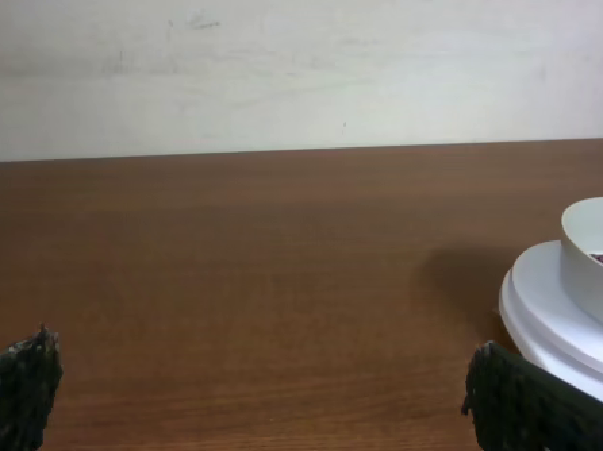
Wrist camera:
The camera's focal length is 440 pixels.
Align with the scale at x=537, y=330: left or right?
Right
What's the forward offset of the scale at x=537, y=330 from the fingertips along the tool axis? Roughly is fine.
0.15 m
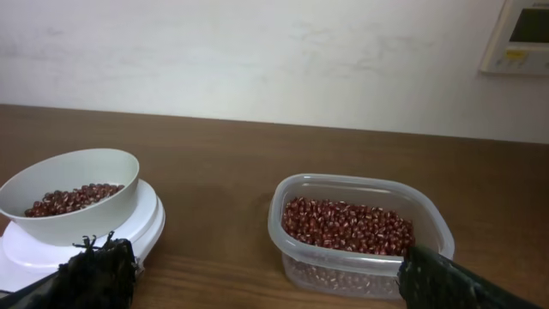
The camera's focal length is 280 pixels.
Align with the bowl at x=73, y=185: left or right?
Left
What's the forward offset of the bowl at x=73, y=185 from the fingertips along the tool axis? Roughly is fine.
0.20 m
